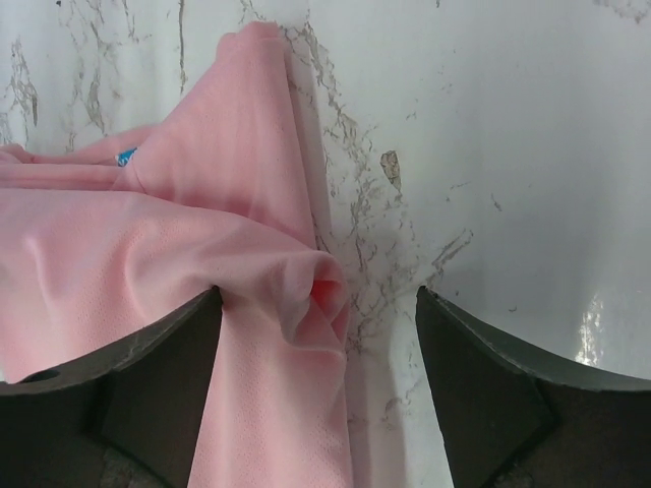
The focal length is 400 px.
Which sits further from the lens, point column 194, row 24 or point column 359, row 447?
Answer: Probably point column 194, row 24.
Tell me the distance from the camera to point column 72, row 211.
Answer: 18.0 cm or so.
Tell me the distance from the camera to point column 555, row 393.
Answer: Its depth is about 6.1 cm.
How far into the scene is point column 556, row 271, counting from the camera?
Answer: 13.2 cm, roughly.
So how far is point column 72, row 211 from point column 556, row 271?
Answer: It comes to 20.0 cm.
